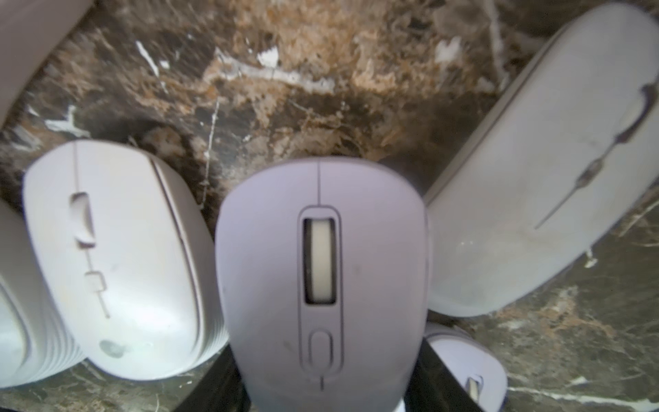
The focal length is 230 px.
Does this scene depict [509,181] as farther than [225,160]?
No

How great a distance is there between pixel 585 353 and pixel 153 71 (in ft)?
0.809

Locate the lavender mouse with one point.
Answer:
[321,267]

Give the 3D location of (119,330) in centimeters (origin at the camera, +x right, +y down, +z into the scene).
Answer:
(-7.5, 4.2, 8.3)

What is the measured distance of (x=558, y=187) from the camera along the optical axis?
0.069 m

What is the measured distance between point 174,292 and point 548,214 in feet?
0.417

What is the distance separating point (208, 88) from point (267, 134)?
2.5cm

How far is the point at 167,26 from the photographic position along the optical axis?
77 mm

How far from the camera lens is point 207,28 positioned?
0.077 meters

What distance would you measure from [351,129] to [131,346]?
0.364 feet

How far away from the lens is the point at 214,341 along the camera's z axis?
97 mm

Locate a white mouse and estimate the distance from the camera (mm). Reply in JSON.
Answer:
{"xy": [117, 256], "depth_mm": 78}

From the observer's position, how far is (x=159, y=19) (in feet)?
0.249

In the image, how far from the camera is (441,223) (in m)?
0.079

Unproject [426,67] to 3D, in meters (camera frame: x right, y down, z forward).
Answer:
(0.035, -0.045, 0.081)

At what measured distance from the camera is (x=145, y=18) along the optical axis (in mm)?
76

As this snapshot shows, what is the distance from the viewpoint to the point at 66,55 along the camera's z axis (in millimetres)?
79
